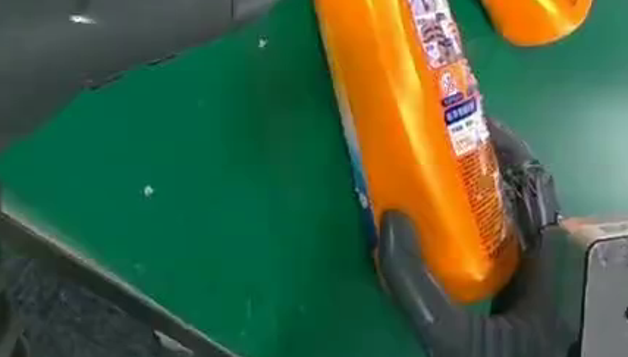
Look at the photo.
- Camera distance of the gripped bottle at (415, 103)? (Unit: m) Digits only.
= 0.305
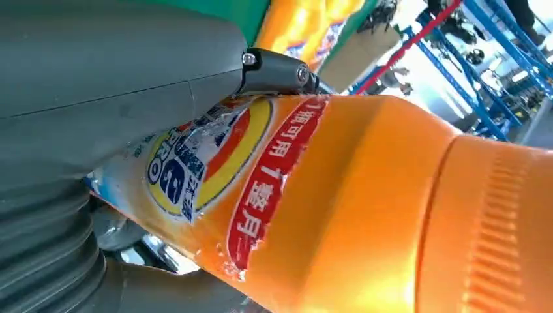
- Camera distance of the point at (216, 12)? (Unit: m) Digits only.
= 0.316
